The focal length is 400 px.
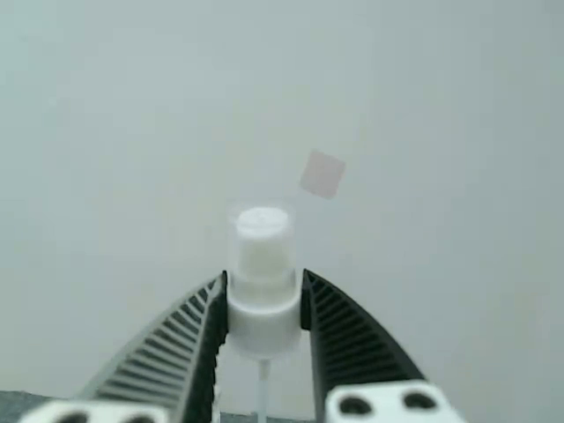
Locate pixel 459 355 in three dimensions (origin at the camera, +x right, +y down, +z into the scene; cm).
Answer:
(31.0, 24.6, 69.2)

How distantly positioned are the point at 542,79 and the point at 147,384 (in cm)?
71.6

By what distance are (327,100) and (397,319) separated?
366 millimetres

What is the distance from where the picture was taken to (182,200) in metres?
0.538

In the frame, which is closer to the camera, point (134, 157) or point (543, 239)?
point (134, 157)

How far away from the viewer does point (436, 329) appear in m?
0.670

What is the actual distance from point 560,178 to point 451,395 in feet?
1.365

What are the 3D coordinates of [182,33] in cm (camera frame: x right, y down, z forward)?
(-12.1, -22.4, 49.4)

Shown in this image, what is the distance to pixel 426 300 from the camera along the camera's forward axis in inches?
25.86

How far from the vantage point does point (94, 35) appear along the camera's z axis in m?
0.474

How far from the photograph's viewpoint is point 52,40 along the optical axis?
46.3 centimetres

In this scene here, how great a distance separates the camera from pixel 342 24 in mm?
530

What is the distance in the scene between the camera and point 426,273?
0.648m

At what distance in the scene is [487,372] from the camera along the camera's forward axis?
2.350 ft

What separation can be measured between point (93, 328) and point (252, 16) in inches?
17.95

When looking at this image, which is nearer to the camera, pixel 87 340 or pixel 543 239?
pixel 87 340

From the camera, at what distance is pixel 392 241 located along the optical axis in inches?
24.57

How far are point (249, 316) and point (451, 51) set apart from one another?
1.890 feet

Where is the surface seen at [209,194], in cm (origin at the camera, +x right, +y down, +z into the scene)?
(-9.8, -2.7, 54.5)

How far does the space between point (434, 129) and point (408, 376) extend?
57.8cm
